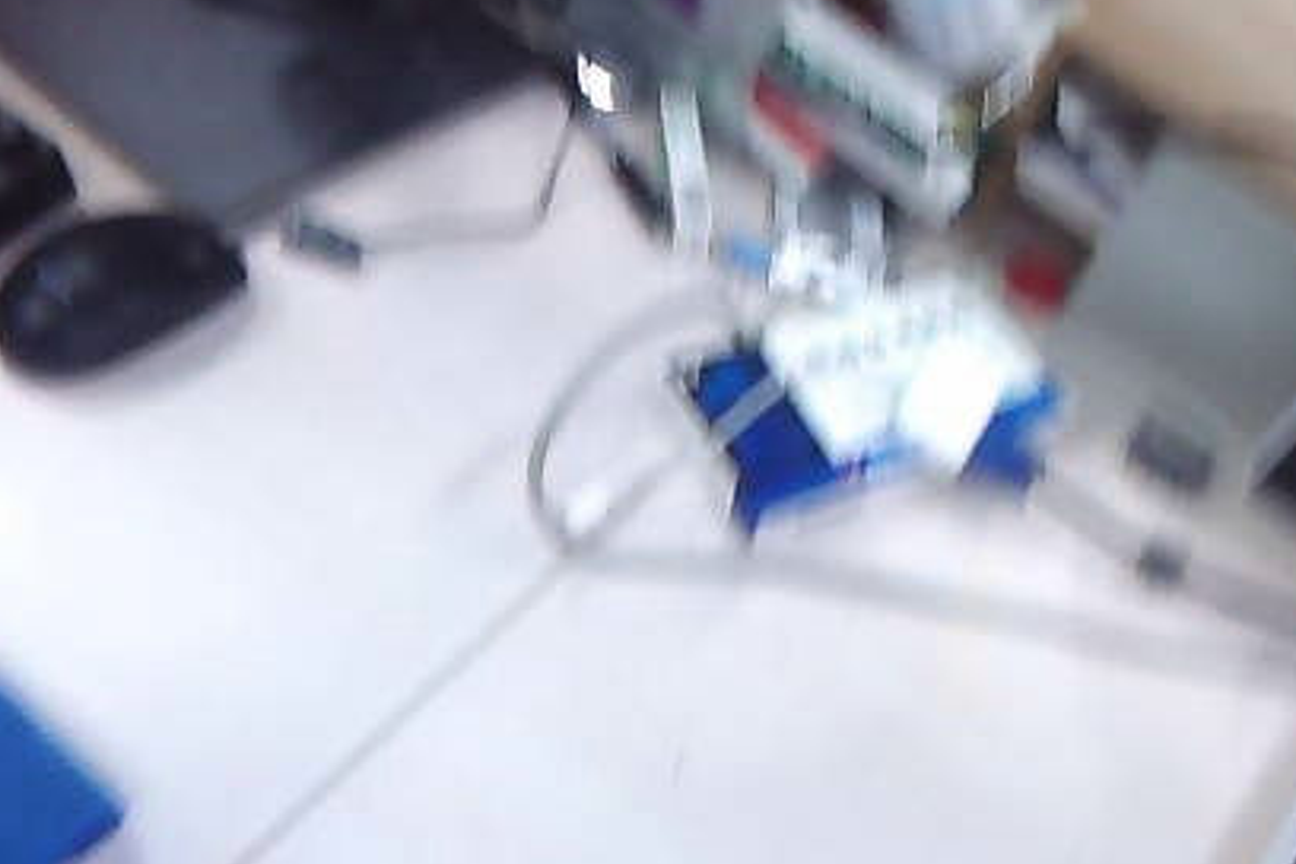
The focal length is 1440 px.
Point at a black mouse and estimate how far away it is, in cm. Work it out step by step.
Pixel: (109, 284)
Edge pixels: (79, 223), (140, 345)
Size in the image = √((140 − 79)² + (345 − 223)²) = 136 px
Real size ≈ 5.9 cm
Distance from the camera = focal length × real size ÷ size in the image = 1440 × 5.9 ÷ 136 = 62.5 cm
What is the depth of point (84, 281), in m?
0.613
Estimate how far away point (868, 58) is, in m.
0.774
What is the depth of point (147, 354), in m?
0.641
